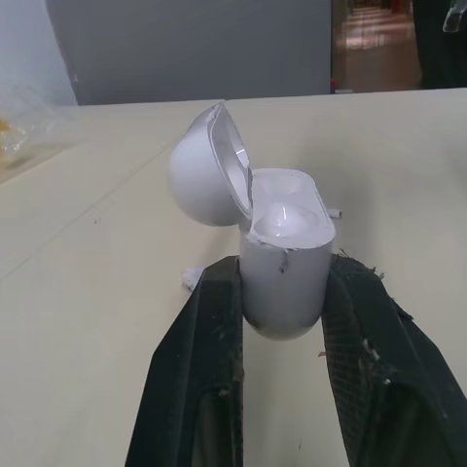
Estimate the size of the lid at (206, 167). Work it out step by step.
Real span ≈ 2.4 cm
Edge pixels: (192, 123), (226, 225)
Span in pixels = √((226 − 192)² + (225 − 123)²) = 108 px
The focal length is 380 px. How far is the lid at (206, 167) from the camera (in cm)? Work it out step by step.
Distance from the camera = focal length × real span / span in pixels = 380 × 2.4 / 108 = 8.4 cm
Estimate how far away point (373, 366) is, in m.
0.062
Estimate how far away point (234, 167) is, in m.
0.089
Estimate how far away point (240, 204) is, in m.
0.084
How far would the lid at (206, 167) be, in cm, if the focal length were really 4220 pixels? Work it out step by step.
Distance from the camera = focal length × real span / span in pixels = 4220 × 2.4 / 108 = 93.8 cm
